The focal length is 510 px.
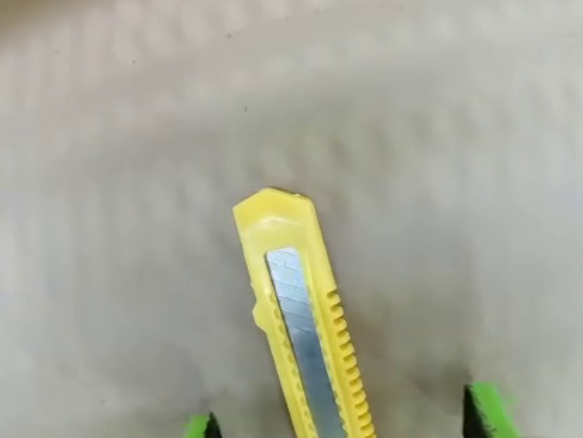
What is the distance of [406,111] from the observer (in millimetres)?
139

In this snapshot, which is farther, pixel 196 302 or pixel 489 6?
pixel 196 302

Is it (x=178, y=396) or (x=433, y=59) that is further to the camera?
(x=178, y=396)

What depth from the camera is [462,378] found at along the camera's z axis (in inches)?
5.84

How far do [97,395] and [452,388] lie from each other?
0.392ft

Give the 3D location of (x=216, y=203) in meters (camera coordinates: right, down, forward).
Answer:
(-0.022, -0.005, 0.148)

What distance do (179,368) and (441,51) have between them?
0.412 feet

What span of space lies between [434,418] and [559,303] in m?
0.054

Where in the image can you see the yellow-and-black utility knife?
(318, 375)

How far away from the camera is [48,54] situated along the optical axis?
0.147 meters

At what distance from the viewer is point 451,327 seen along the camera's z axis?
146 mm

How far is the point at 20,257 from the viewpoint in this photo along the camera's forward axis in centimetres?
15.7

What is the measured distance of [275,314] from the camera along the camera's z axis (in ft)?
0.462

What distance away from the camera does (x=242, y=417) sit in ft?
0.515

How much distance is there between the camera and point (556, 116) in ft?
0.442

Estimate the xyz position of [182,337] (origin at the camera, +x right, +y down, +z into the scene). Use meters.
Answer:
(-0.034, 0.037, 0.155)

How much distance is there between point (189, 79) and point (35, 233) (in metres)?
0.072
